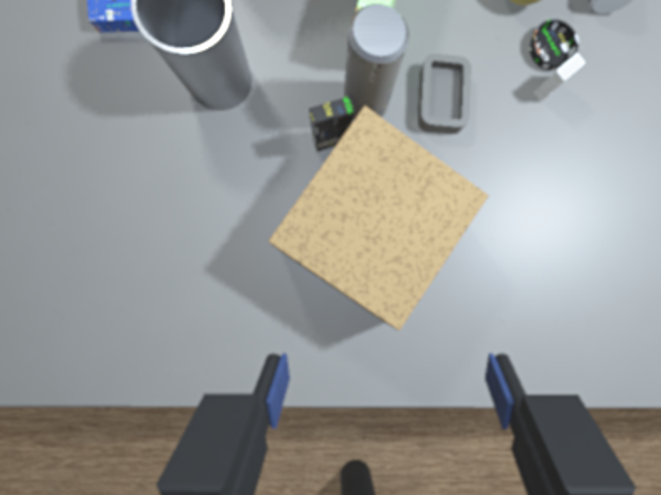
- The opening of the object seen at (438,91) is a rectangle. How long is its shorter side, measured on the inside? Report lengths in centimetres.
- about 3.9 centimetres
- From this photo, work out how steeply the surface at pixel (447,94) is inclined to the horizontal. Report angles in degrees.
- about 0 deg
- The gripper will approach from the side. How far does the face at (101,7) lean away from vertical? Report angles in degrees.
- about 90 deg
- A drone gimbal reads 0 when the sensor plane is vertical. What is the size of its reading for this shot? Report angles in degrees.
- about 84 deg
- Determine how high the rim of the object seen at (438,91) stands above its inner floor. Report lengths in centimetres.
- about 1.4 centimetres
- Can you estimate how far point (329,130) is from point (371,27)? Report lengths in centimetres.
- about 10.5 centimetres
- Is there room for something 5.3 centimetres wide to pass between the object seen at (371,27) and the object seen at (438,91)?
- no
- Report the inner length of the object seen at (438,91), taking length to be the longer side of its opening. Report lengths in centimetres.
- about 6.7 centimetres
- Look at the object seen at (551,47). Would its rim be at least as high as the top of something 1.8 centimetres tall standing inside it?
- no
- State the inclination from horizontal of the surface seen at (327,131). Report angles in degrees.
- about 90 deg
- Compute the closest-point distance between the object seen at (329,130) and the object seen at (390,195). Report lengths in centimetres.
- about 0.8 centimetres
